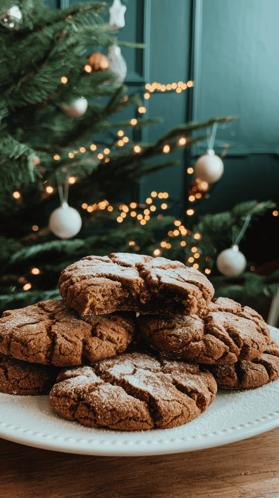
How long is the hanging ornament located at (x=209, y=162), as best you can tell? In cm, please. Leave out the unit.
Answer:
11.8
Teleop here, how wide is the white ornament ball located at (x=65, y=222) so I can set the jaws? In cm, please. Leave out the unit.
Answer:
6.1
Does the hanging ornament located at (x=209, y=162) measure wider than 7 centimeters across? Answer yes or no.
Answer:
No.
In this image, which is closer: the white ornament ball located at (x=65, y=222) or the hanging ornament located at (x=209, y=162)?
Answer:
white ornament ball
